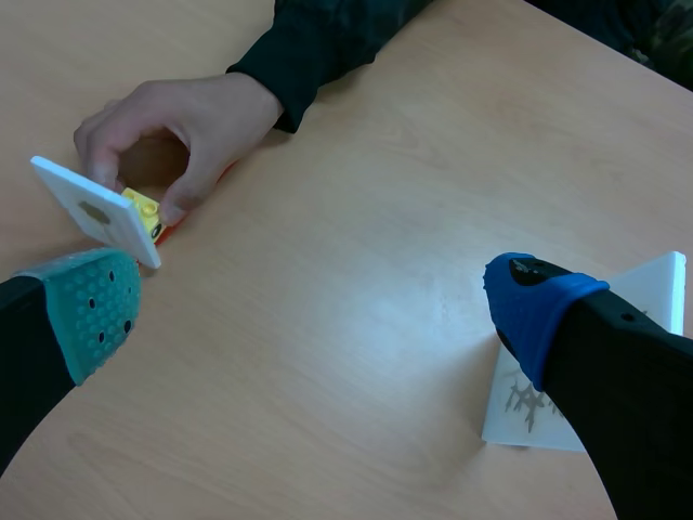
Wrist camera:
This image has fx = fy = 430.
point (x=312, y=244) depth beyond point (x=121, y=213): 105 millimeters
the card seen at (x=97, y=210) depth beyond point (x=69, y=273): 162 millimeters
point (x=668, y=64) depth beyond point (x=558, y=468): 321 millimeters
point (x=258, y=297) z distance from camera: 314 millimeters
